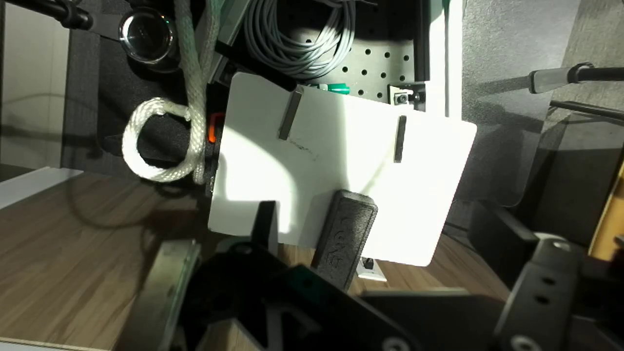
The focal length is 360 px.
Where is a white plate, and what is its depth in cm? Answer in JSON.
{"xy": [438, 161], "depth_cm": 45.0}
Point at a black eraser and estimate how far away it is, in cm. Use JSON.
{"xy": [347, 234], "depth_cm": 44.0}
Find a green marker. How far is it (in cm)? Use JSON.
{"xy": [338, 87], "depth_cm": 44.9}
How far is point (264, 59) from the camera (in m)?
0.426
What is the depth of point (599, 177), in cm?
139.1
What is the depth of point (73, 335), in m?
0.605
